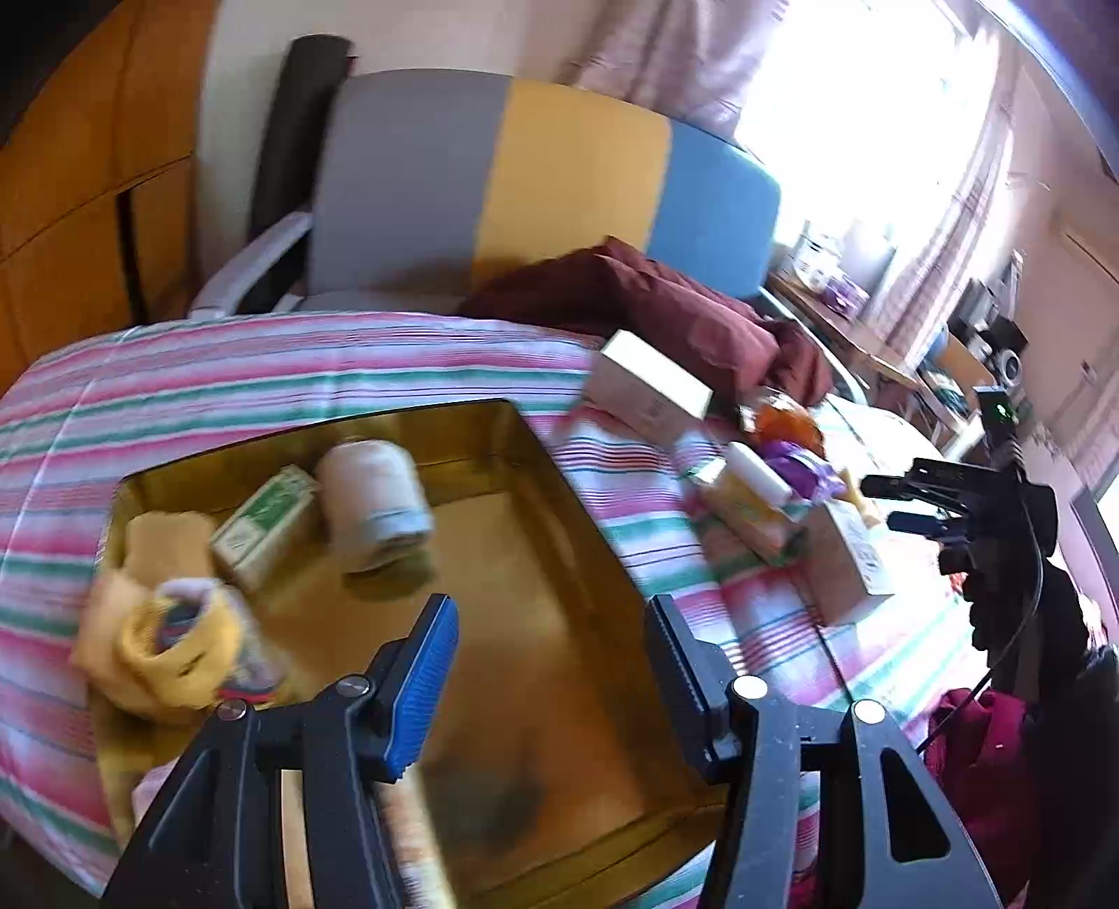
1. What would a ruler say the box near (635, 383) is, lengthwise in centimeters? Round it. Tell me briefly.
10 centimeters end to end.
2. Depth of the gold tray near (561, 793) from the viewer in centimeters? Round it. Tell me briefly.
Somewhere near 18 centimeters.
